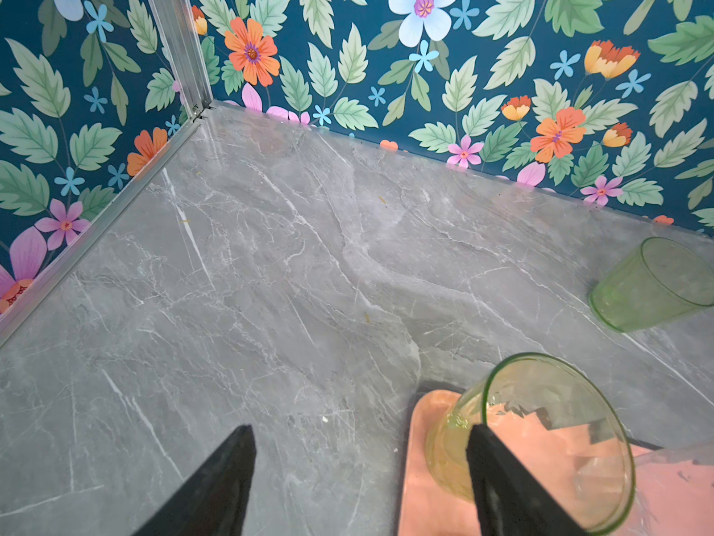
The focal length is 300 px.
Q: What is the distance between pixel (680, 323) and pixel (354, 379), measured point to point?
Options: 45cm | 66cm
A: 45cm
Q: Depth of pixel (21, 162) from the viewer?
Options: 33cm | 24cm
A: 33cm
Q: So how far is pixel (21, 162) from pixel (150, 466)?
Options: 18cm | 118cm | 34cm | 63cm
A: 34cm
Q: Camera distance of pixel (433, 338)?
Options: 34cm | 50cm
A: 34cm
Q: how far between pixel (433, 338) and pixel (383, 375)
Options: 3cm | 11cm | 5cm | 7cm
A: 7cm
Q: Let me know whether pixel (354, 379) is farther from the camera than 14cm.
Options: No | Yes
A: Yes
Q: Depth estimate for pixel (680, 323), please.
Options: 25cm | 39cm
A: 39cm
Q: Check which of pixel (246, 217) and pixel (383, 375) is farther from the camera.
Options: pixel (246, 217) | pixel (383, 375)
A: pixel (246, 217)
